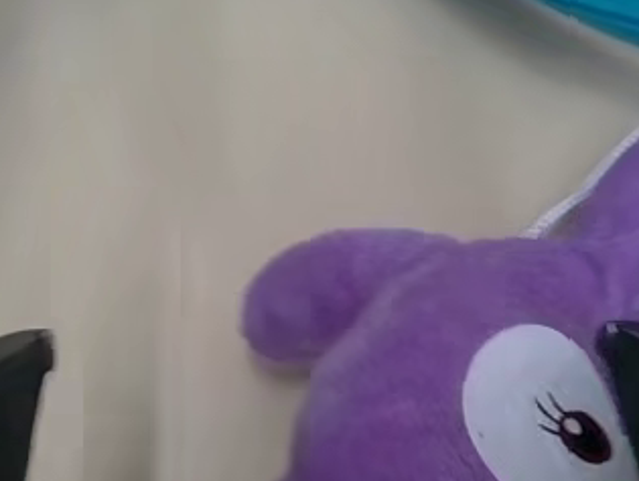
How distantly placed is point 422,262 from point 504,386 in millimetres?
26

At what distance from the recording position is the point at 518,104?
161 millimetres

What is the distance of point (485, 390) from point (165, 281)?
8.6cm

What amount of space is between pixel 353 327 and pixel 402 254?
0.015m

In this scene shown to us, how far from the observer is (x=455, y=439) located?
0.316 ft

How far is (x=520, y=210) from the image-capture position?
148 mm

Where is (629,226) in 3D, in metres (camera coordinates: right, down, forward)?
(0.047, -0.002, 0.123)

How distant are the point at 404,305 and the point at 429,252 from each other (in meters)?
0.013

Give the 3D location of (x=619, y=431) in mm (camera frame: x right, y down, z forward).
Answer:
(36, 23, 96)

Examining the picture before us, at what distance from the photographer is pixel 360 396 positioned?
0.336 feet

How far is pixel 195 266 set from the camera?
0.545ft

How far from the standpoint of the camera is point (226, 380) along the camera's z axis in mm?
148

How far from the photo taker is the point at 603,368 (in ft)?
0.334

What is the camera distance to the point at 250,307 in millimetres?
140

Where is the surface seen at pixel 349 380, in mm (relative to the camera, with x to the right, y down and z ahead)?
(4, 18, 105)

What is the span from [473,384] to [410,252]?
3.0 centimetres

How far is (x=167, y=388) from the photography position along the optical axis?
0.151 m
